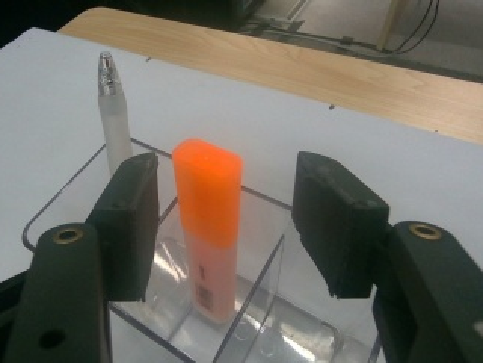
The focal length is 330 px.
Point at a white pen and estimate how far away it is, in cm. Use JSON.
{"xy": [110, 100], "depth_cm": 12.9}
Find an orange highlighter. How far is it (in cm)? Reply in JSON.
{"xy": [207, 165], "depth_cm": 10.8}
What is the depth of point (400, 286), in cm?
6.7
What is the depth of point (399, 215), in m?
0.22
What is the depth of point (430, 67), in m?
1.30
